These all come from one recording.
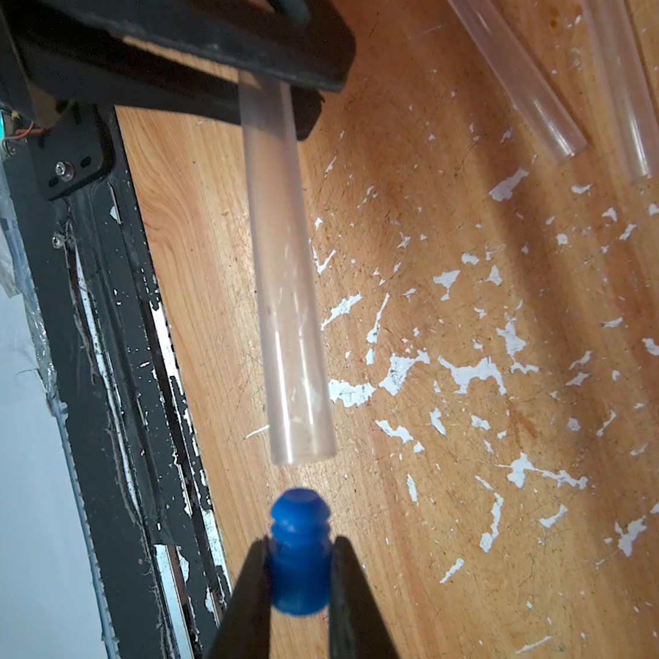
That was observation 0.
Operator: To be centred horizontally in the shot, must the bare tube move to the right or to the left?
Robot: Left
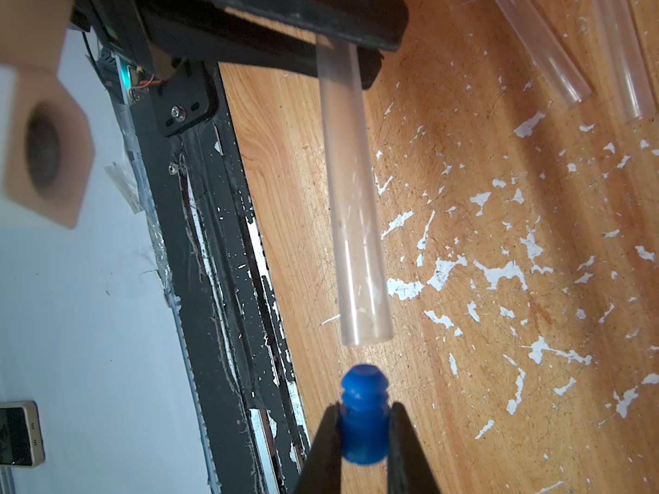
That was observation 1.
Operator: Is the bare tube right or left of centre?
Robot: Right
